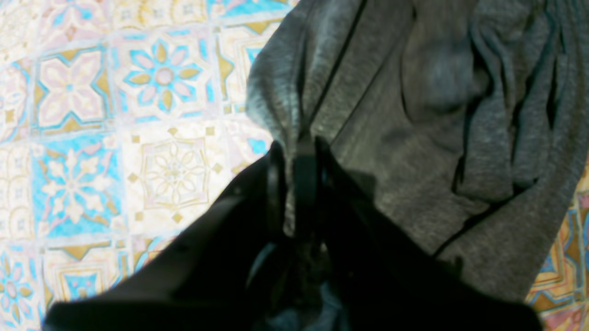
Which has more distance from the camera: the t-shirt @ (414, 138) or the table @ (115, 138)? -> table
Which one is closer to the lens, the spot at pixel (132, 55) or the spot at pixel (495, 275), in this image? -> spot at pixel (495, 275)
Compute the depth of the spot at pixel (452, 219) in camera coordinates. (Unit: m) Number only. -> 0.174
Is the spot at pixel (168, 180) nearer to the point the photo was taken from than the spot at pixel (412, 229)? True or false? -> False
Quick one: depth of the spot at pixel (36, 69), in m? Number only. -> 0.229
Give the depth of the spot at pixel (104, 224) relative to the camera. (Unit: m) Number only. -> 0.210
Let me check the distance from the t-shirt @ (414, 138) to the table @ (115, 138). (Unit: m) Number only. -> 0.246
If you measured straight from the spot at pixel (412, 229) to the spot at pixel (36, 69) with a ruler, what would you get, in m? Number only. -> 0.356
